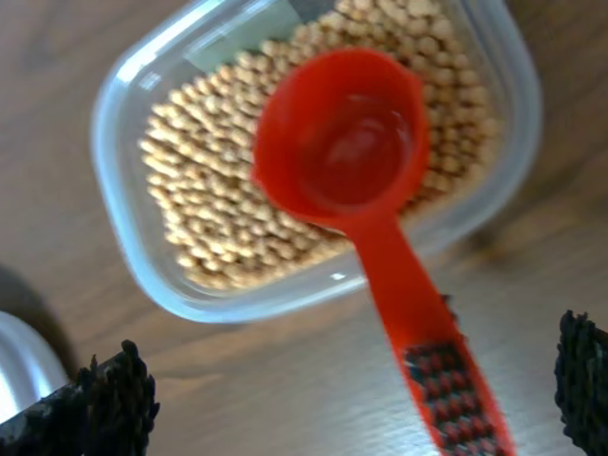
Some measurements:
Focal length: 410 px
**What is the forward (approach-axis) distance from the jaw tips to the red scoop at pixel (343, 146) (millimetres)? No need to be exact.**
Approximately 95 millimetres.

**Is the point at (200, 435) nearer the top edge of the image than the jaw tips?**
No.

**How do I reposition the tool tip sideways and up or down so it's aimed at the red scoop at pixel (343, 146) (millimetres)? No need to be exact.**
Right by 1 millimetre; up by 31 millimetres.

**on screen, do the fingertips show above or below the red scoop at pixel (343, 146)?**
In the 2D image, the fingertips are below the red scoop at pixel (343, 146).

